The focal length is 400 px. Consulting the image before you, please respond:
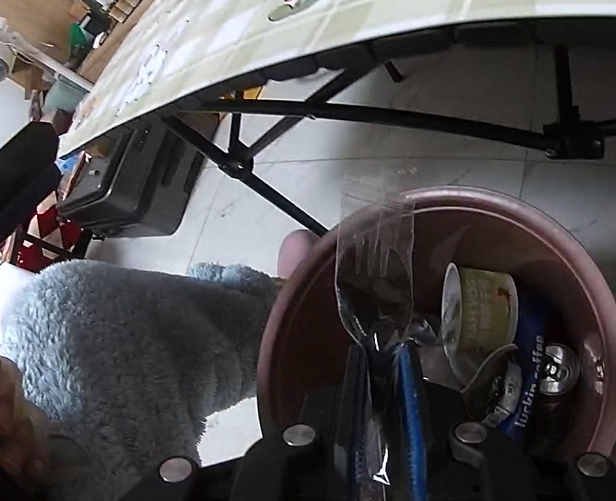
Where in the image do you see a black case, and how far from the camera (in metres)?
(136,190), 1.064 metres

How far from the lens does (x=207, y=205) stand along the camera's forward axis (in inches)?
43.83

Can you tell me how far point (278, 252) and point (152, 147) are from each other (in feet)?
1.86

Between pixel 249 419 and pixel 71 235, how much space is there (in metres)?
1.38

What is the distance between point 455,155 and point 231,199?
596 mm

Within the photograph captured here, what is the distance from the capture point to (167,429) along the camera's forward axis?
0.931 ft

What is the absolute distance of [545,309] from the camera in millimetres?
286

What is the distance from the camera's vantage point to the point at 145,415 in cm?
27.0

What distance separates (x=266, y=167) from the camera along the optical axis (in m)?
1.01

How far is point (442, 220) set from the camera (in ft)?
0.93

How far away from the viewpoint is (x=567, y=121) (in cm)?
24.3

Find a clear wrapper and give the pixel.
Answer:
(374, 274)

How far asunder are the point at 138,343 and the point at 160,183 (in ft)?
3.00

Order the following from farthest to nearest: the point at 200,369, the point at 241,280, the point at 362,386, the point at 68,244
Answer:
1. the point at 68,244
2. the point at 241,280
3. the point at 200,369
4. the point at 362,386

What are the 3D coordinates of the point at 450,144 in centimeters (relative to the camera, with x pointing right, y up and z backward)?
(26.0, 20.1, -68.7)

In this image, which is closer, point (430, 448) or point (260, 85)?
point (430, 448)

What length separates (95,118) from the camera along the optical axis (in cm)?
39.9

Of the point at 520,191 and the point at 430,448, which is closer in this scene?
the point at 430,448

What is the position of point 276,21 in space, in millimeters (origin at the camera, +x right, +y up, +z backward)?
(-22, 120, -185)
